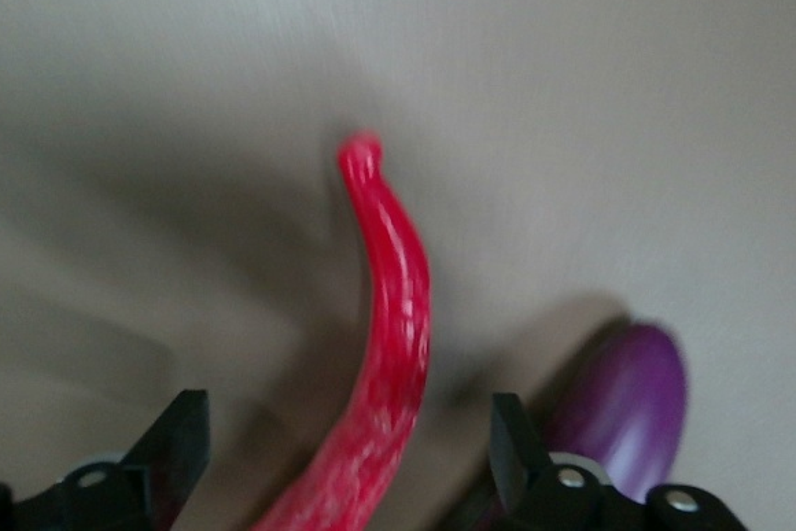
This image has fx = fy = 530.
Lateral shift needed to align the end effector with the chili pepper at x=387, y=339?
Right by 1.1cm.
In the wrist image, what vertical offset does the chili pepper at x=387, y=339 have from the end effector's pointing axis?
Up by 2.6cm.
